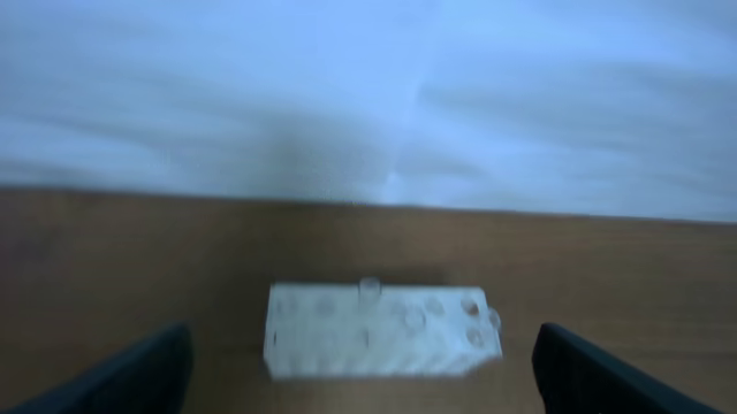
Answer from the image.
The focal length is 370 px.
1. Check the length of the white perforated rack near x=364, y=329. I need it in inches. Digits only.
7.3
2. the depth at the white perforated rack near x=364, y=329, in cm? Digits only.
28.8
